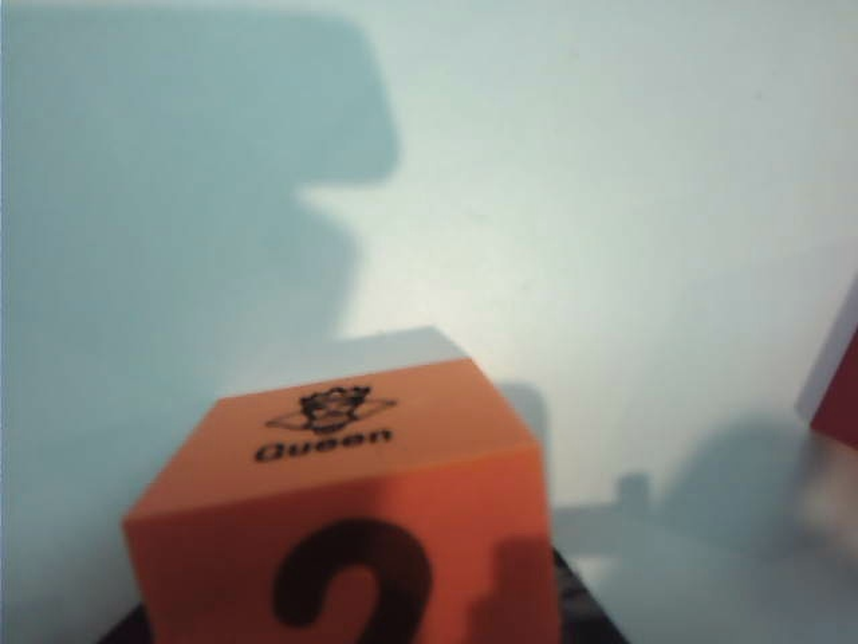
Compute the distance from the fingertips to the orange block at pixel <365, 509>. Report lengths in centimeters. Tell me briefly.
approx 2.9 centimeters
